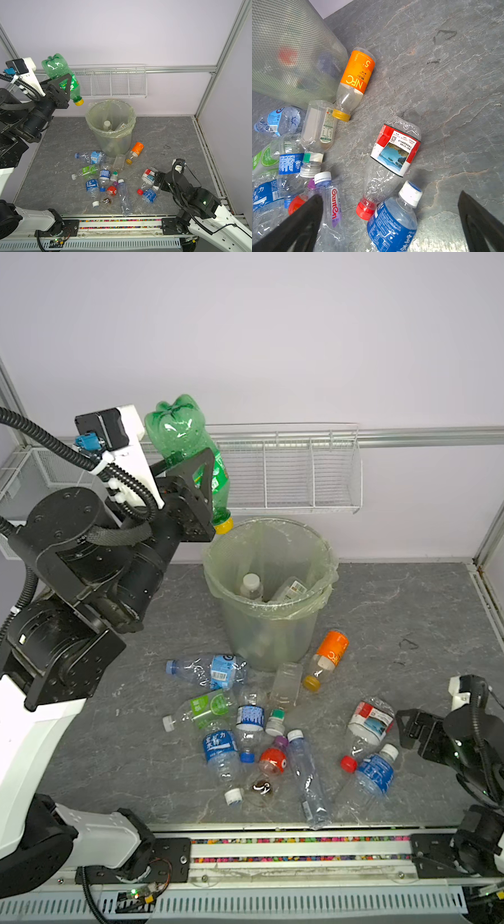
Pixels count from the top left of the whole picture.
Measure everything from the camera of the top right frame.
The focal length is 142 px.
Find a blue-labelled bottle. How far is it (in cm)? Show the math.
Position in the image: (394, 223)
Opposite edges: (377, 207), (417, 228)
Size in the image = sqrt((417 - 377)^2 + (228 - 207)^2) = 45 px
Physical size: about 6.3 cm
Distance = focal length * physical size / size in the image = 142 * 6.3 / 45 = 19.9 cm
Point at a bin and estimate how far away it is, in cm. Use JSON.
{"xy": [274, 55], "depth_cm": 24.5}
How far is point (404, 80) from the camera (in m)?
0.32
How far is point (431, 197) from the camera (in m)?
0.24
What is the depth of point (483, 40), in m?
0.27
